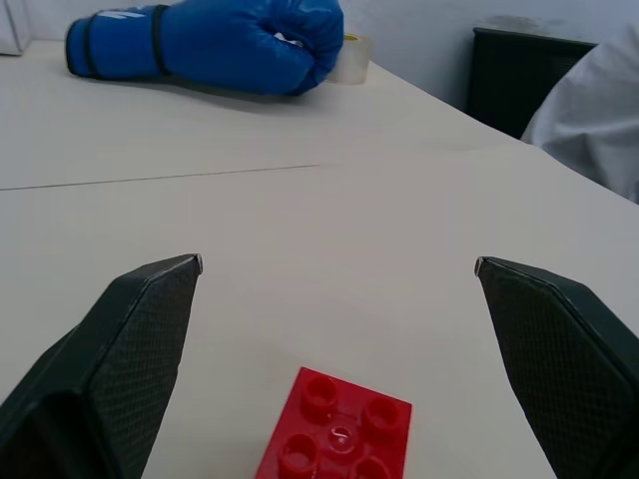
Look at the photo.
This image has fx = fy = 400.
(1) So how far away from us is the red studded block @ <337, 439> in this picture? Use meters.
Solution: 0.103 m
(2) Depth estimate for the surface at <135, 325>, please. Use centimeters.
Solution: 6.5 cm
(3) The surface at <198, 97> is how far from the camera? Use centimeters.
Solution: 43.2 cm
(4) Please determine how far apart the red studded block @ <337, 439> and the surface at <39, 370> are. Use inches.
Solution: 2.9 in
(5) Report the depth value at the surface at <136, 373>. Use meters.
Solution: 0.065 m
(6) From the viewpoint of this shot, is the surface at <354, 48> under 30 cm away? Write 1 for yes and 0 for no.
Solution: 0
